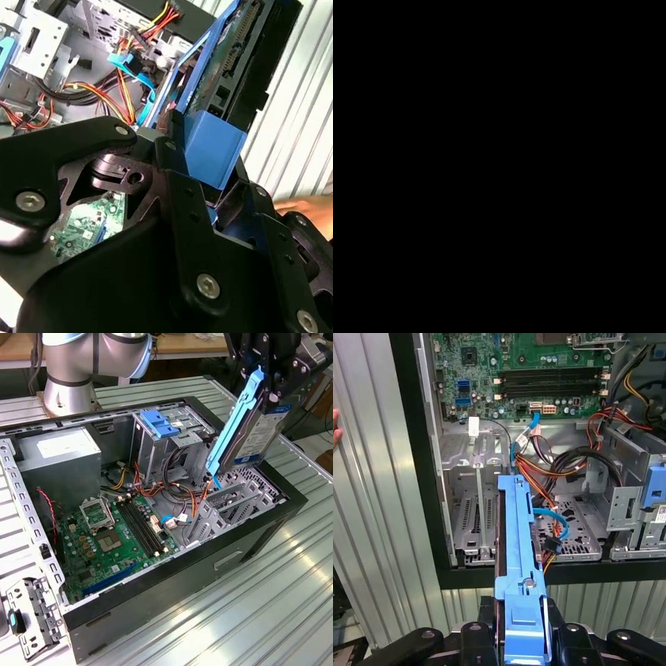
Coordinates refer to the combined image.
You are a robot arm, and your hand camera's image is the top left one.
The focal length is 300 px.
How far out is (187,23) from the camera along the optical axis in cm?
30.6

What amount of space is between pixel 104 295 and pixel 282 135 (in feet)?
1.74

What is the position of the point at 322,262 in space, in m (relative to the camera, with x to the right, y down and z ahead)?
(0.056, 0.034, 0.102)

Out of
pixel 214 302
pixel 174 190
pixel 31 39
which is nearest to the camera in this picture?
pixel 214 302

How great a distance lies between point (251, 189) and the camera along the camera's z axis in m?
0.12

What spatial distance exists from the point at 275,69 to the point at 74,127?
9.6 cm

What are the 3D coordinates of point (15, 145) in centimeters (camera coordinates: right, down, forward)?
(-4.0, -0.6, 8.1)

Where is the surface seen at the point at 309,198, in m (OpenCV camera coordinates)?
(0.265, 0.060, 0.533)

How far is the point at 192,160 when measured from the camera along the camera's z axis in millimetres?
130

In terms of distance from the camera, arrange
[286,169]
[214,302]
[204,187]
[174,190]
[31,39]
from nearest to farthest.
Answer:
[214,302] < [174,190] < [204,187] < [31,39] < [286,169]

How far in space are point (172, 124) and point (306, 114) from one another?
18.75 inches

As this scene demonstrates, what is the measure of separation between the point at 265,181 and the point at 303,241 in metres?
0.44

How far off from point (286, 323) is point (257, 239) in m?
0.03

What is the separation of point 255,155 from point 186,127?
16.28 inches

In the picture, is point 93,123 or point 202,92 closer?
point 93,123

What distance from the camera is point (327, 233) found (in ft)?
1.63

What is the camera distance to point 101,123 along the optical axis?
0.357ft

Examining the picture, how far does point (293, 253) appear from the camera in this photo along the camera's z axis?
90mm

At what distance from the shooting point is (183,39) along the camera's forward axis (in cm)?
31.3

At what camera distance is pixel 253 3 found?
138mm

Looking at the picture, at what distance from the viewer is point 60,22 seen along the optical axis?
296 mm

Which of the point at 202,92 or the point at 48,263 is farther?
the point at 202,92

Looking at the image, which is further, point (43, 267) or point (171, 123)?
point (171, 123)
